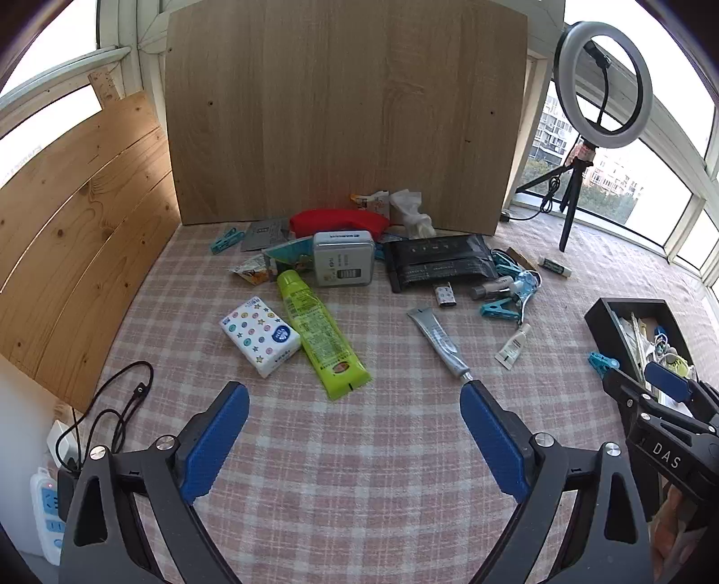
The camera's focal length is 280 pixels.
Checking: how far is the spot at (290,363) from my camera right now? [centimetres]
The depth is 26.9 cm.
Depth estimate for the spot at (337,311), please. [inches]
I'd estimate 12.3 in.
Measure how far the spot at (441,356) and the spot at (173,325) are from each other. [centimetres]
31.5 cm or so.
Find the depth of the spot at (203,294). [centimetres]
The camera is 31.8 cm from the spot at (203,294).
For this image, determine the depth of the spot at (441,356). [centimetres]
27.4 cm.
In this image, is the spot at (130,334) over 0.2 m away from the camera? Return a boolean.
True
